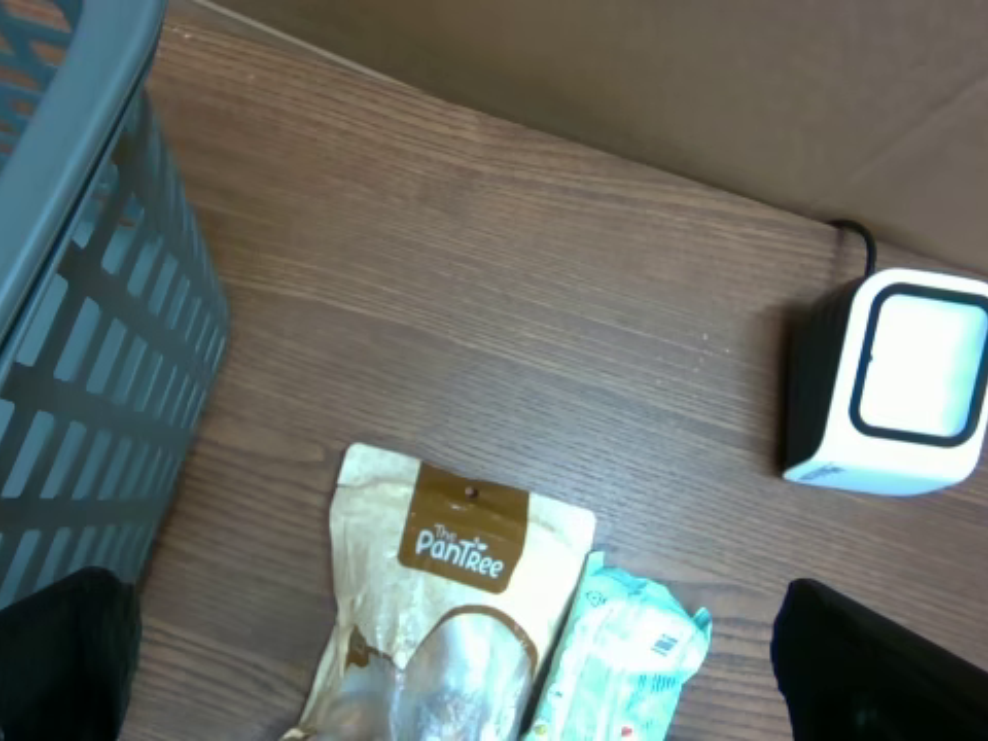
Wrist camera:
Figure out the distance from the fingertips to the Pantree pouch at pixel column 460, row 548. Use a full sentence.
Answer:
The straight-line distance between the gripper tips and the Pantree pouch at pixel column 460, row 548 is 28.0 cm.
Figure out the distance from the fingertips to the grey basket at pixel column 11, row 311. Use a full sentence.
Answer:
The straight-line distance between the gripper tips and the grey basket at pixel column 11, row 311 is 12.1 cm.
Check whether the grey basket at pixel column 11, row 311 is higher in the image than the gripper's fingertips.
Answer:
Yes.
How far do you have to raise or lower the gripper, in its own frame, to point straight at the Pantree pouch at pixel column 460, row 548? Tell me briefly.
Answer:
You'd move 17.7 cm down.
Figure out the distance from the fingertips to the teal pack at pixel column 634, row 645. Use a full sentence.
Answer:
The straight-line distance between the gripper tips and the teal pack at pixel column 634, row 645 is 31.9 cm.
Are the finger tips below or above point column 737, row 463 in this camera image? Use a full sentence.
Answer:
In the camera image, the finger tips are below point column 737, row 463.
